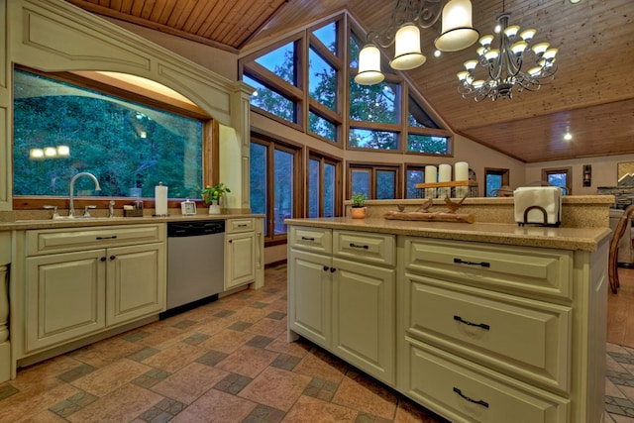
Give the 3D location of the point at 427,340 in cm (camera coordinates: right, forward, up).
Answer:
(51, 131, -59)

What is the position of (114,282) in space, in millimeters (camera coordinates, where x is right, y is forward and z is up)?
(-1510, 2127, -532)

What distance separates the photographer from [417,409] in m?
1.42

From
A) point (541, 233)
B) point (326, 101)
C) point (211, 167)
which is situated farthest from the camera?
point (326, 101)

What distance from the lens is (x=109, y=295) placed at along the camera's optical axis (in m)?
2.09

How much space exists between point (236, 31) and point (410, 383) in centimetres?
375

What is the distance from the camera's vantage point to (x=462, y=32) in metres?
1.66

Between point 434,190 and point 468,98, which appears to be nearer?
point 434,190

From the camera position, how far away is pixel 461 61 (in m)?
5.87

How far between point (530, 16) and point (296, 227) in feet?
18.6

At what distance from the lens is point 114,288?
2.12 metres

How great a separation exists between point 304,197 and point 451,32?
3860 millimetres

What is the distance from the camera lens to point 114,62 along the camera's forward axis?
2.34 m

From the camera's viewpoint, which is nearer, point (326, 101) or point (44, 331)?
point (44, 331)

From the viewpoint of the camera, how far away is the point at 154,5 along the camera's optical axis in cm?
263

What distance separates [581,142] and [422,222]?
8419mm

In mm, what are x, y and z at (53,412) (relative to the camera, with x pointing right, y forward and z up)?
(-1275, 1383, -975)

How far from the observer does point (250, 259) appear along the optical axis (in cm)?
337

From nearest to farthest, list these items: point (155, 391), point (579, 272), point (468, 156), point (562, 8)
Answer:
point (579, 272) → point (155, 391) → point (562, 8) → point (468, 156)

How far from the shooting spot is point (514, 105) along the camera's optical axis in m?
6.19

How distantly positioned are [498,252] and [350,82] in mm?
6643

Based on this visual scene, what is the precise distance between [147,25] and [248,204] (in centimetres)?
206

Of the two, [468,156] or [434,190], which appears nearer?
[434,190]
